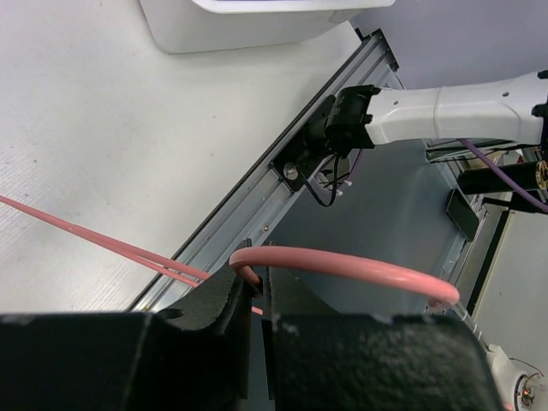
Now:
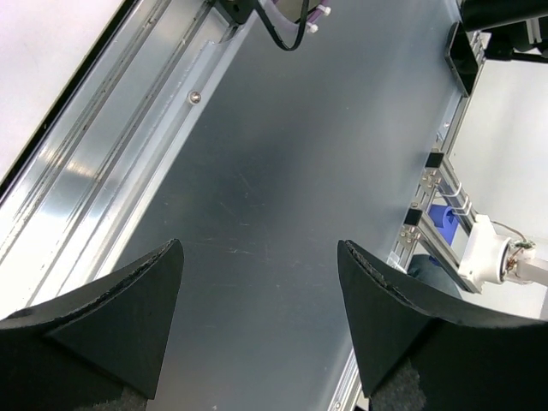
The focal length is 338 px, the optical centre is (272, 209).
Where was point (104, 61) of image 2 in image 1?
[224, 207]
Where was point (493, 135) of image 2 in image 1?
[540, 280]
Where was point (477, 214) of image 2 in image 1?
[490, 344]
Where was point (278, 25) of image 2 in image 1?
[319, 192]
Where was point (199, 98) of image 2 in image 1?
[267, 228]
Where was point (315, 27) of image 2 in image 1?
[341, 193]
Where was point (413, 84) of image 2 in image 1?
[417, 229]
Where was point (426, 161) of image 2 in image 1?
hidden
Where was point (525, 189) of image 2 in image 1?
out of view
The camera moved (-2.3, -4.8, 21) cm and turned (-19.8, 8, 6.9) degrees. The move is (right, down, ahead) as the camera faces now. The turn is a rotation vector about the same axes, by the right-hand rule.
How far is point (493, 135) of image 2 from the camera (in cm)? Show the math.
In image 1: (540, 280)
Lens distortion: small
With the camera's turn undone = (540, 280) rotated by (19.8, -8, -6.9) degrees = (470, 134)
Disparity in x = 470 - 493 = -23 px
Pixels from centre = 470 - 272 = 198 px
Depth = (focal length * move right - pixels from centre * move ahead) / disparity = (338 * (-2.3) - 198 * 21) / (-23) = (-777.4 - 4158) / (-23) = -4935.4 / (-23) = 214.6 cm
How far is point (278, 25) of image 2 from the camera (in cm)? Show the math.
In image 1: (319, 192)
Lens distortion: small
With the camera's turn undone = (319, 192) rotated by (19.8, -8, -6.9) degrees = (263, 65)
Disparity in y = 65 - 25 = 40 px
Pixels from centre = 65 - 209 = -144 px
Depth = (focal length * move down - pixels from centre * move ahead) / disparity = (338 * (-4.8) - (-144) * 21) / 40 = (-1622.4 - (-3024)) / 40 = 1401.6 / 40 = 35.0 cm
